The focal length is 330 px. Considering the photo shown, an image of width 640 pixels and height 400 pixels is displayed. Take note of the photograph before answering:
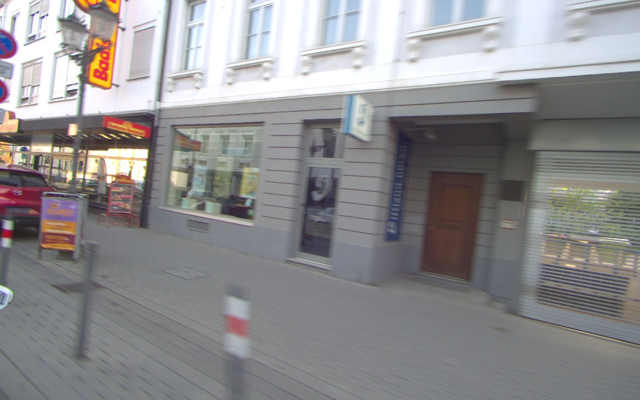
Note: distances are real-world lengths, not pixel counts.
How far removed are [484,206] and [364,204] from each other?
2868 mm

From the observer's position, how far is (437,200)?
26.7 feet

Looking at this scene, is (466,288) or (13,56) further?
(466,288)

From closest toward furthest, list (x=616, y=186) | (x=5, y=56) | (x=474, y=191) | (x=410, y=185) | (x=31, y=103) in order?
(x=5, y=56), (x=616, y=186), (x=474, y=191), (x=410, y=185), (x=31, y=103)

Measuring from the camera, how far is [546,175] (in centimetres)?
675

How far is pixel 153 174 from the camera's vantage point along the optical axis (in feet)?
35.2

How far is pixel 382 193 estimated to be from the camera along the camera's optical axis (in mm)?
6760

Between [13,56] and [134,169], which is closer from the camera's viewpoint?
[13,56]

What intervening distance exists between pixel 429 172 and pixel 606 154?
3322 mm

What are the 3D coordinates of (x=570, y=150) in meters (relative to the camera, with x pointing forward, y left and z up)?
(6.54, -4.95, 1.12)

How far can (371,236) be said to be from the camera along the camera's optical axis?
6.68m

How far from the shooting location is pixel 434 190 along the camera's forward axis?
8167 mm

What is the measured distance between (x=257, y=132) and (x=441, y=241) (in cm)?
568

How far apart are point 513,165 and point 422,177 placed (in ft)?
6.43

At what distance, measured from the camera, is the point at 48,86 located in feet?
51.8

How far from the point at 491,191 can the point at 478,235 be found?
1.02 meters

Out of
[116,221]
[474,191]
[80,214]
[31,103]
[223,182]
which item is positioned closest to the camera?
[80,214]

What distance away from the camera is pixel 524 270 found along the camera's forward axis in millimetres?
6850

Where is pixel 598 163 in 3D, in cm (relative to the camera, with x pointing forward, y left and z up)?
(636, -535, 84)

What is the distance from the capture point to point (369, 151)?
677 centimetres

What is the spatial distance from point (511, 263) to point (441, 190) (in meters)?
2.20

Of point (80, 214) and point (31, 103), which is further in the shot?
point (31, 103)

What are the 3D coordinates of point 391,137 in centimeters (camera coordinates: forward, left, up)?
(688, -147, 144)
